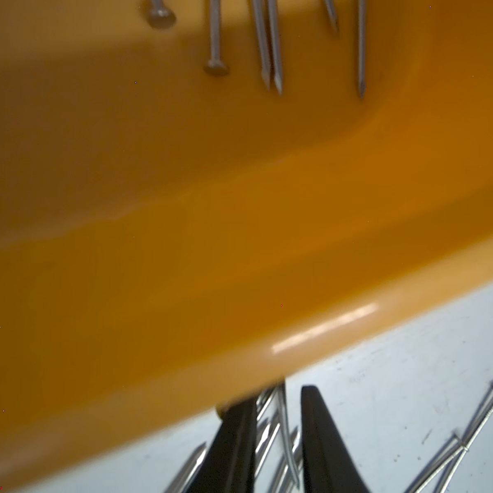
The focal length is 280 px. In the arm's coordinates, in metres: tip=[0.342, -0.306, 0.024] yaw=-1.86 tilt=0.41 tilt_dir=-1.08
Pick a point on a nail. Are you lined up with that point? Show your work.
Nail: pixel (216, 67)
Spot straight below the gripper: (275, 380)
Offset right in the picture ~ -0.017 m
Offset up in the picture ~ 0.096 m
Picture right, in the arm's axes = (cos(yaw), sin(yaw)) = (cos(-1.86), sin(-1.86)) = (-0.285, -0.958)
Picture up, in the arm's axes = (-sin(yaw), cos(yaw)) = (0.958, -0.285)
Move = offset right * picture right + offset up * picture up = -0.017 * (-0.285, -0.958) + 0.096 * (0.958, -0.285) = (0.097, -0.011) m
Goal = tip + move = (0.342, -0.306) + (0.097, -0.011) = (0.439, -0.317) m
Length of the move = sqrt(0.097**2 + (-0.011)**2) = 0.098 m
Lined up (within 0.02 m)? 0.098 >= 0.02, so no
